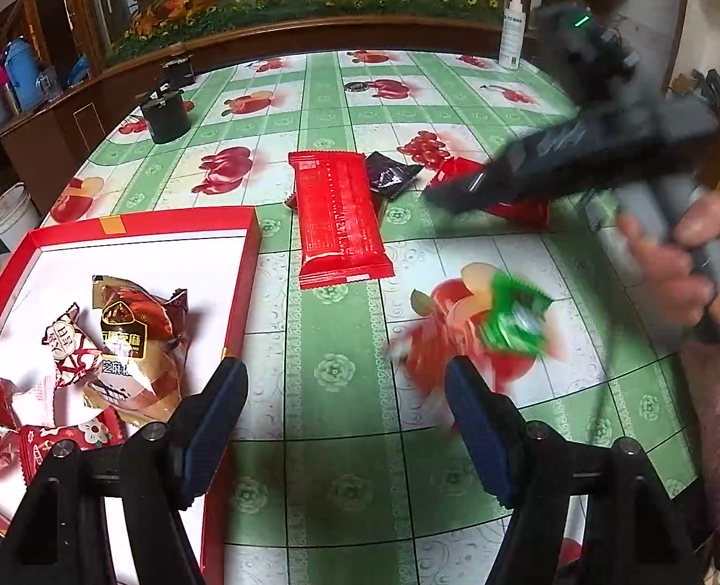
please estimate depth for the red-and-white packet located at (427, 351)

0.197 meters

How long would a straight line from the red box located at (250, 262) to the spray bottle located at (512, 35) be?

0.669 meters

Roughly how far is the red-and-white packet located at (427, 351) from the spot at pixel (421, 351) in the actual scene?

0.003 meters

